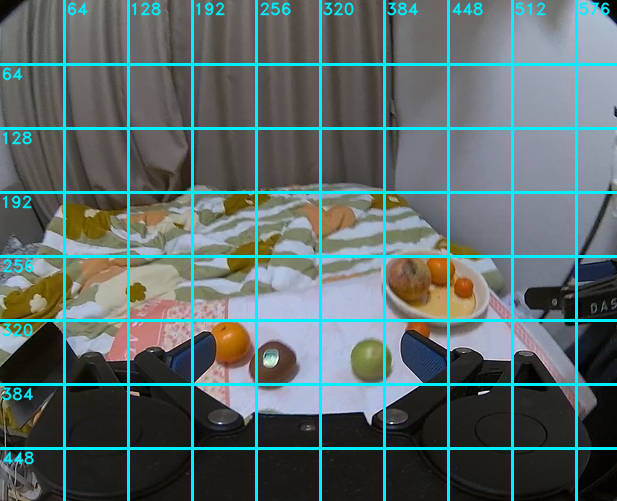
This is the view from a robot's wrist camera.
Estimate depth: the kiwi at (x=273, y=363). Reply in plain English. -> Approximately 0.329 metres.
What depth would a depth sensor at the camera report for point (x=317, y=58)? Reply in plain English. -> Depth: 1.147 metres.
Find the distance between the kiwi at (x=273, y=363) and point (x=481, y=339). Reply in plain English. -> Around 0.319 metres.
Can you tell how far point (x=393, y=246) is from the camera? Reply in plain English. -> About 0.949 metres.
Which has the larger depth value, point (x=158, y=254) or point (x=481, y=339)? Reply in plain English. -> Point (x=158, y=254) is the more distant one.
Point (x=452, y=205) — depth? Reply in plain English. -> Somewhere near 1.100 metres.
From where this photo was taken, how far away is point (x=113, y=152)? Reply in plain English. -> Around 1.070 metres.
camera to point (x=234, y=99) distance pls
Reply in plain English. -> I'd say 1.210 metres.
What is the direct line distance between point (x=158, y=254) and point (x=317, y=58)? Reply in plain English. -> Close to 1.165 metres.
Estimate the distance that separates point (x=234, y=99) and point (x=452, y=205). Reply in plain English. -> Just about 1.134 metres.
